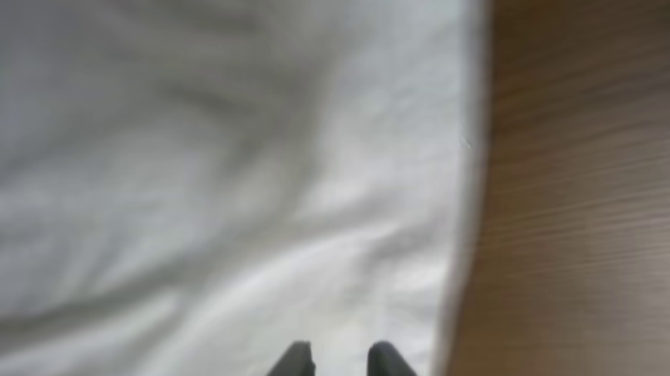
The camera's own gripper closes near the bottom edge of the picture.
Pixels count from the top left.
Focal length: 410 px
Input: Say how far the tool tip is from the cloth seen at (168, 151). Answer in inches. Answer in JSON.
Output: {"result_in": 4.0}
